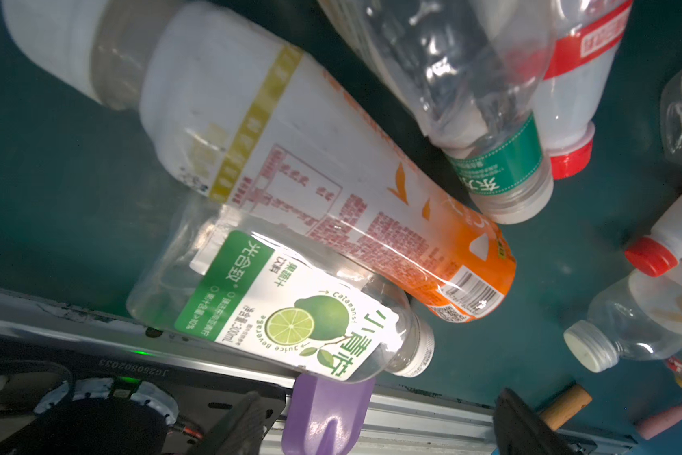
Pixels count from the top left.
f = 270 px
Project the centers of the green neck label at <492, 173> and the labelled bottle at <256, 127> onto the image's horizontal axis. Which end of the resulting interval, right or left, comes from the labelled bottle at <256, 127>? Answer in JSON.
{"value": "left"}
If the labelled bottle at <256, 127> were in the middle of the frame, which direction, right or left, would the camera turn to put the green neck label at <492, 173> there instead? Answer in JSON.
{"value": "right"}
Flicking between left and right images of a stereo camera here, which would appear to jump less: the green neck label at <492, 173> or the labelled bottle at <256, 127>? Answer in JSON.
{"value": "the green neck label"}
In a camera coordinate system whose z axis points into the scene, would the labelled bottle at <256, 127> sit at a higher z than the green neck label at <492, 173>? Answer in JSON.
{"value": "no"}
